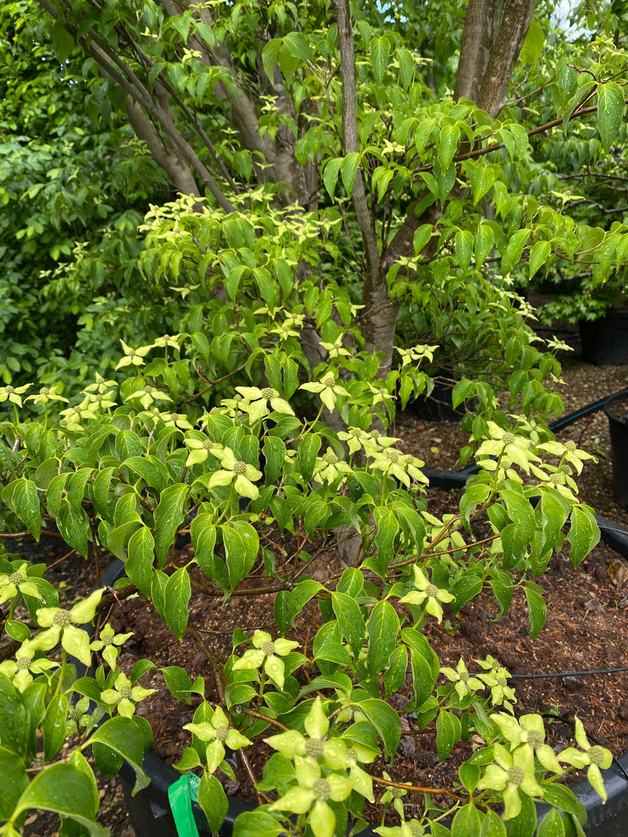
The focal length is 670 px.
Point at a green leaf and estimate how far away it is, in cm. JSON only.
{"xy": [169, 519], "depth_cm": 66.6}
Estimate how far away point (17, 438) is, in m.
0.840
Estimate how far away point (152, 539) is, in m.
0.661
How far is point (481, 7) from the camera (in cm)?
96.7
